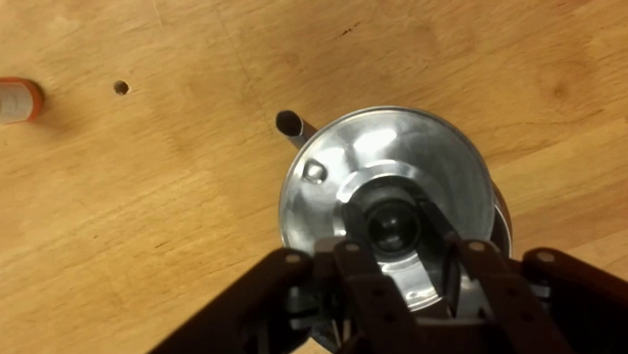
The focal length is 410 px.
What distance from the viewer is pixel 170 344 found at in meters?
0.085

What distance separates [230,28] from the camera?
0.260m

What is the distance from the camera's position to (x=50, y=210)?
0.963ft

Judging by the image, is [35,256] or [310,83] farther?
[35,256]

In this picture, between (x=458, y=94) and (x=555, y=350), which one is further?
(x=458, y=94)

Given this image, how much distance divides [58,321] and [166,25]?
0.237 meters

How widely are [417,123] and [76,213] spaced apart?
0.250 m

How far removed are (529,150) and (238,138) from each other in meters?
0.195

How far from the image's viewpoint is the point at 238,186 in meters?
0.283

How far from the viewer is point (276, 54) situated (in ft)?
0.860

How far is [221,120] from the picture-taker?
0.273 m

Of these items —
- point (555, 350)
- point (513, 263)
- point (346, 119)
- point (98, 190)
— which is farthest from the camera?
point (98, 190)

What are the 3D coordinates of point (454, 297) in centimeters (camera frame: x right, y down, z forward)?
(4.7, 4.0, 13.4)

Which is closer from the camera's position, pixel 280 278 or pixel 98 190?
pixel 280 278

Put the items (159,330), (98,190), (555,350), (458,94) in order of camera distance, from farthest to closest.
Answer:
(159,330)
(98,190)
(458,94)
(555,350)

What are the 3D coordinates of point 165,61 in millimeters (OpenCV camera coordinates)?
(-96, -75, 267)

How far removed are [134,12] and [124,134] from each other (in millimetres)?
79

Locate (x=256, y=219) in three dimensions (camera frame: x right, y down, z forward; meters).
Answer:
(-0.041, 0.030, 0.288)

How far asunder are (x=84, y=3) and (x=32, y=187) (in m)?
0.132

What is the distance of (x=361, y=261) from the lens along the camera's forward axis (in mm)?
119

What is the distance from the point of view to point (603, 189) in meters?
0.272

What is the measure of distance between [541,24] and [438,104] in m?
0.077

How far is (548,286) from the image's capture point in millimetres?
112
